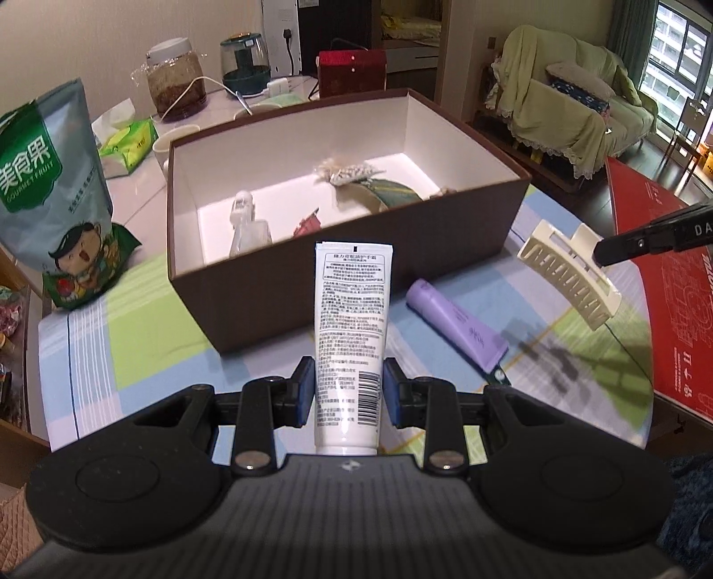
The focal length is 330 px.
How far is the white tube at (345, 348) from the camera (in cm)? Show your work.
True span: about 3.2 cm
Edges: (315, 348), (384, 349)
Span in the image = sqrt((384 - 315)^2 + (349 - 348)^2) = 69 px
Depth = focal length * true span / span in the image = 330 * 3.2 / 69 = 15.3 cm
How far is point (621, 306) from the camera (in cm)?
31.9
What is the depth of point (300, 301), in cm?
27.5
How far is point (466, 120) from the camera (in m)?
1.991
